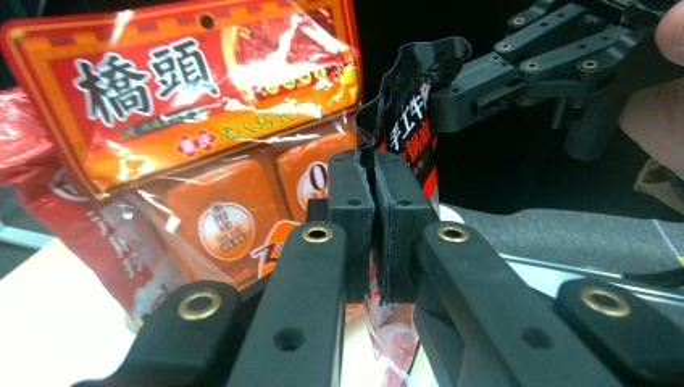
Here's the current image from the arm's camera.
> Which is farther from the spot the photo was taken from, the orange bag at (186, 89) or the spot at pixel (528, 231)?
The spot at pixel (528, 231).
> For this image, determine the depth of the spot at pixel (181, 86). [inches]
Approx. 7.6 in.
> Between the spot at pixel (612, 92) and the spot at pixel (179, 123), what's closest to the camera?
The spot at pixel (612, 92).
